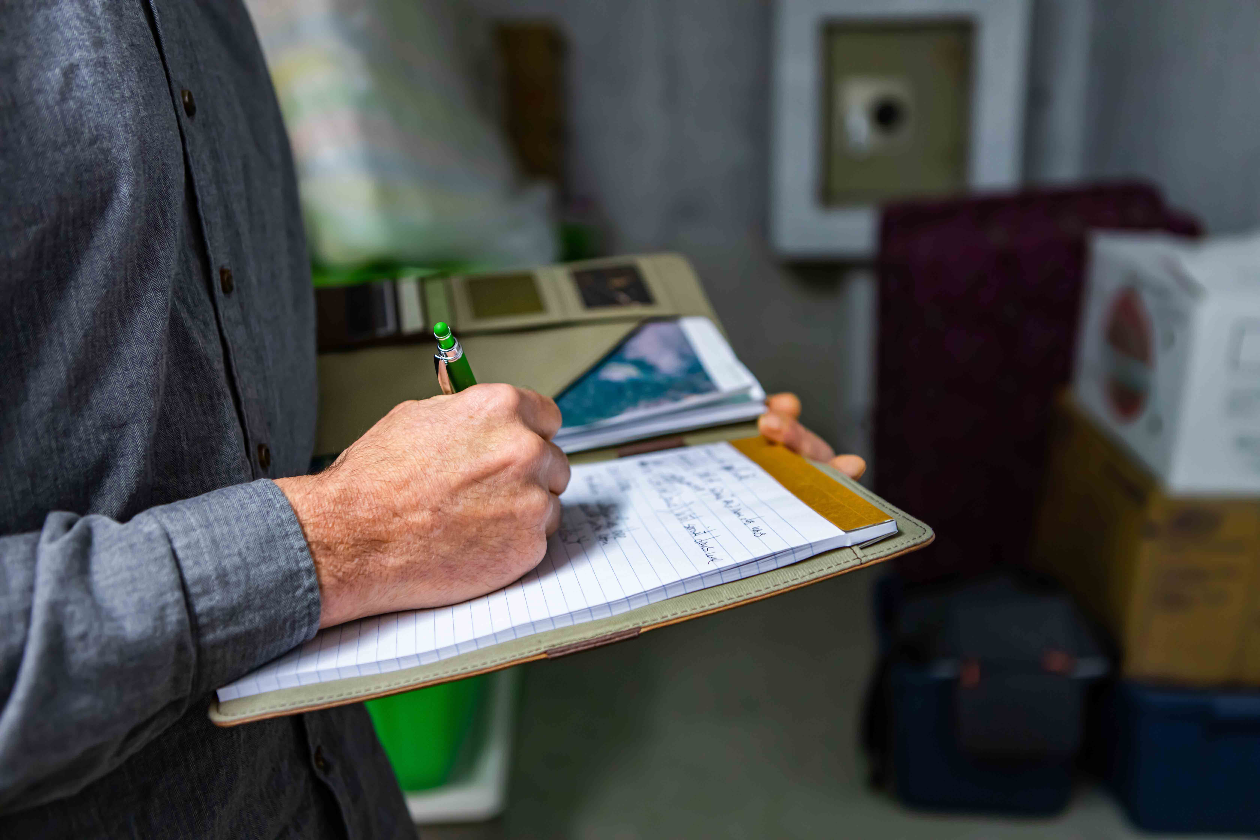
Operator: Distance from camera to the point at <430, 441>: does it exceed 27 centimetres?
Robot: Yes
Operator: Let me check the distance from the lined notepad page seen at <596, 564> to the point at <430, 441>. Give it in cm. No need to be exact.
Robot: 9 centimetres
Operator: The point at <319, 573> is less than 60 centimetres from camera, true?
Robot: Yes
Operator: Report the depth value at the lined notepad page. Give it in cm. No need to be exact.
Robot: 42 centimetres
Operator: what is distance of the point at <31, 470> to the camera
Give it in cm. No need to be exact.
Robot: 38 centimetres
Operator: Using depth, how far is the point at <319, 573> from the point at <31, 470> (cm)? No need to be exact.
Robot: 11 centimetres
